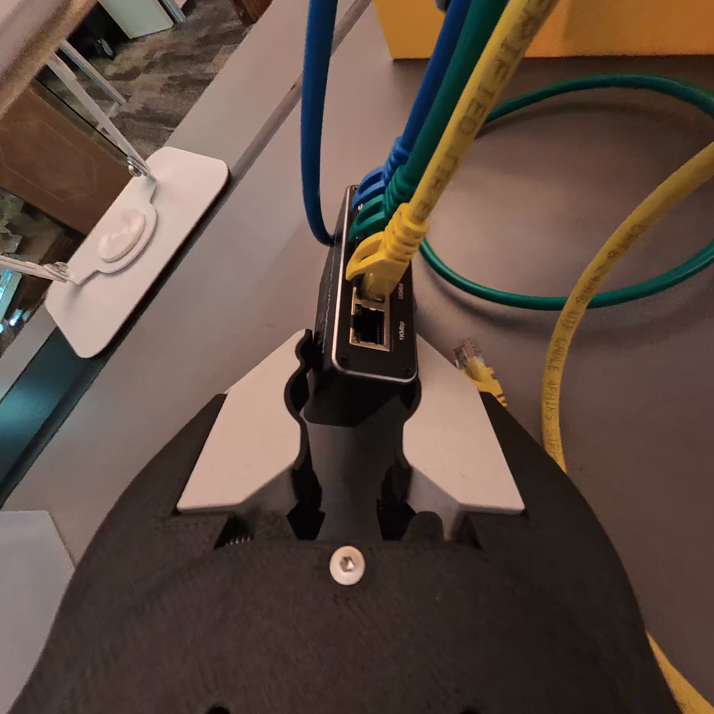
- What is the direct line distance between the black switch near [367, 339] and the blue plug near [369, 186]?
- 0.056 meters
- what is distance of the grey tabletop near [232, 348] to the camera
- 0.211 meters
- For pixel [126, 228] and the loose yellow plug near [476, 367], which is farther from the camera?
- Pixel [126, 228]
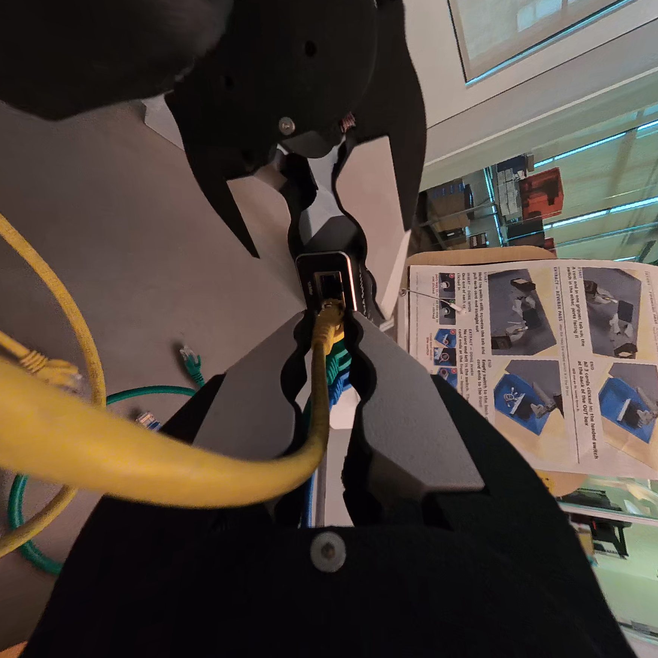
- What is the direct line distance between pixel [438, 205] and the switch near [325, 280]?
- 3.940 meters
- what is distance of pixel [630, 158] to the camera
- 3.557 meters
- For the printed instruction sheet near [538, 370] and the switch near [325, 280], which is farther from the camera?
- The printed instruction sheet
